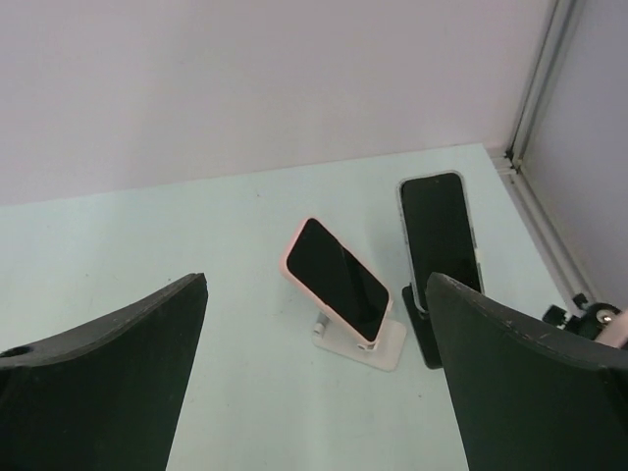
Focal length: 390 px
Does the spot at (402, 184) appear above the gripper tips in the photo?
Yes.
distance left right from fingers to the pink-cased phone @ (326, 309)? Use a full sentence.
The lateral shift required before the jaws line up with the pink-cased phone @ (326, 309) is 0.9 cm right.
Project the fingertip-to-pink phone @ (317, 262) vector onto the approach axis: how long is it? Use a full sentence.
The forward distance from the fingertips along the tool axis to the pink phone @ (317, 262) is 14.4 cm.
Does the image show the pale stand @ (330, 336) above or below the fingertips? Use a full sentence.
The pale stand @ (330, 336) appears below the fingertips in the image.
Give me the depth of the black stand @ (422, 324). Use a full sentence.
The range from the camera to the black stand @ (422, 324) is 48.2 cm.
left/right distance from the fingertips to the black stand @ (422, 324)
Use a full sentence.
The sideways correction needed to align the end effector with the black stand @ (422, 324) is 13.2 cm right.
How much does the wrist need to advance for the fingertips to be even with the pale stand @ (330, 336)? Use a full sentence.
Counting only the direction the gripper points, the pale stand @ (330, 336) is ahead of the jaw tips by 13.1 cm.
